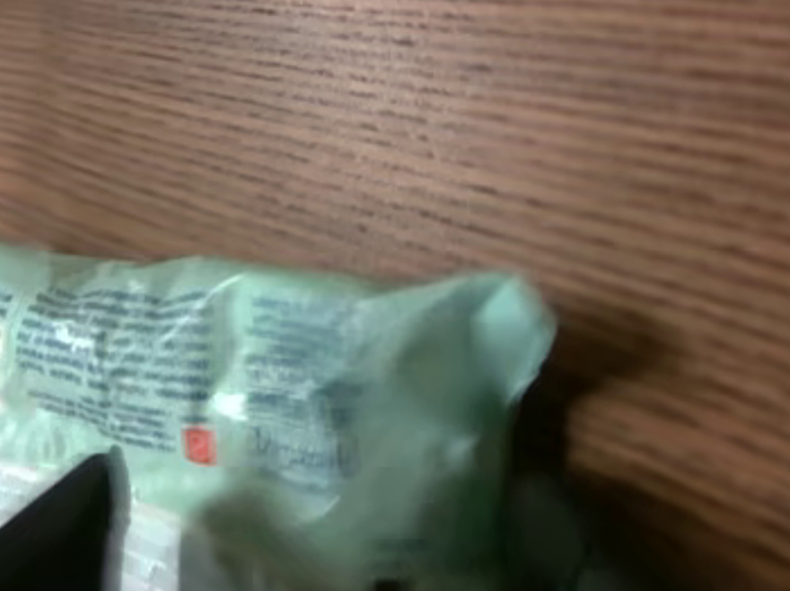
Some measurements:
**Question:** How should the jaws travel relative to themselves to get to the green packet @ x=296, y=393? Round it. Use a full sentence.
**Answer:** The gripper-frame move from the fingertips to the green packet @ x=296, y=393 is 0 cm to the left, 1 cm up and 1 cm forward.

